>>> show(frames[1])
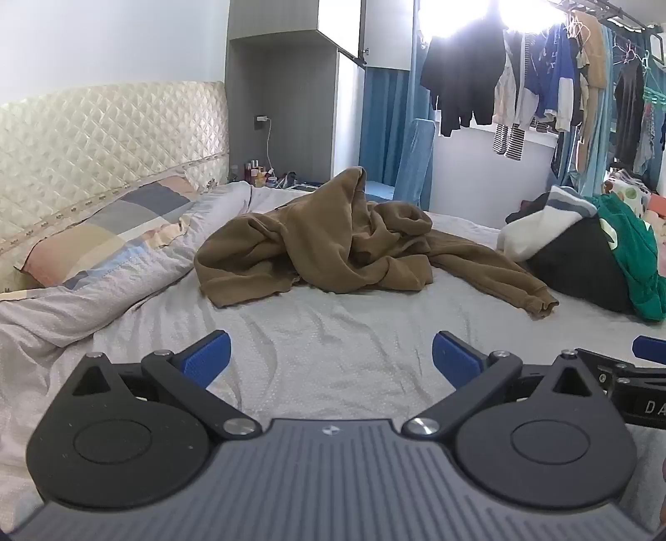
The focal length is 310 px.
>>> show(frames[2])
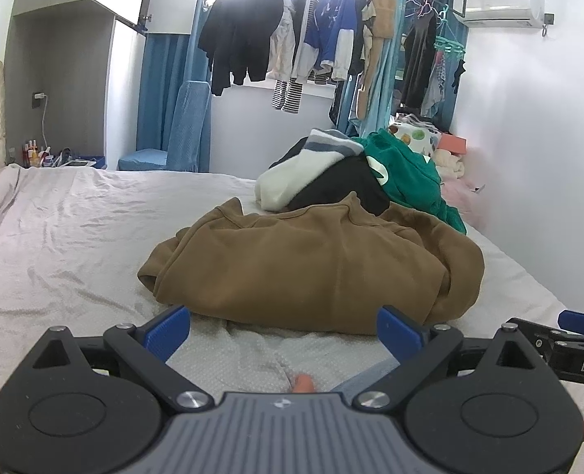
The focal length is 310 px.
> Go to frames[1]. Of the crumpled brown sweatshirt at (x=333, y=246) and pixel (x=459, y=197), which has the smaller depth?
The crumpled brown sweatshirt at (x=333, y=246)
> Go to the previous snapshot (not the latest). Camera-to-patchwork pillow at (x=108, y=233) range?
About 660 millimeters
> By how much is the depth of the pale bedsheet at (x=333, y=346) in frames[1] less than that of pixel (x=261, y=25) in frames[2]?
923 millimeters
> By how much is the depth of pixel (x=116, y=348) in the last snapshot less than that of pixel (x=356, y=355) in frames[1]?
426 millimeters
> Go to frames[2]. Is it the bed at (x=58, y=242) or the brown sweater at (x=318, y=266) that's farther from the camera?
The bed
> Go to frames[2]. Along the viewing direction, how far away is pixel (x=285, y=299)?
About 451 millimeters
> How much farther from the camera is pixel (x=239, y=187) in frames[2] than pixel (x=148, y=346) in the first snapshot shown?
627 millimeters
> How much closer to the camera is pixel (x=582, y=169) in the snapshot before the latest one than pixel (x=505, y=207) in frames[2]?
593 millimeters
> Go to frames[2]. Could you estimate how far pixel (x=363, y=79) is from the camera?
About 1771 millimeters
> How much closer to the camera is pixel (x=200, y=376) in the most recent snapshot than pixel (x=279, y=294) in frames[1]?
290 millimeters
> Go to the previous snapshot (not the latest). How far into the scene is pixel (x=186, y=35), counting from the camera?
About 1036 millimeters
